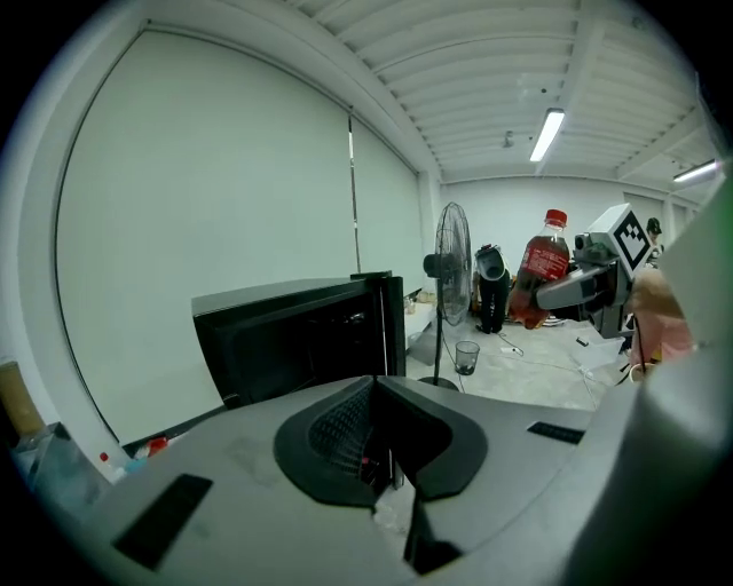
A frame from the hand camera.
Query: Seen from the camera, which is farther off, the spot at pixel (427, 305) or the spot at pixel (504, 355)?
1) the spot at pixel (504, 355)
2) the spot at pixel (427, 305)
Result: 2
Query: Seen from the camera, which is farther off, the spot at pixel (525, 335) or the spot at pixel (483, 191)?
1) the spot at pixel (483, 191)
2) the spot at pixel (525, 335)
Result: 1
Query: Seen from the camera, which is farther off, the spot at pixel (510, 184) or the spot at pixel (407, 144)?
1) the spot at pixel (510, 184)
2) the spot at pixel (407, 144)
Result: 1
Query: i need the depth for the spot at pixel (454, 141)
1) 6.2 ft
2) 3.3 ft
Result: 1
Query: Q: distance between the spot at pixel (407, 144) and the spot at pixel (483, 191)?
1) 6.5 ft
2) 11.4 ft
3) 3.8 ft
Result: 1
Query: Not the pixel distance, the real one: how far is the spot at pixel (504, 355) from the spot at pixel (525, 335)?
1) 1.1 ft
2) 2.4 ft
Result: 2
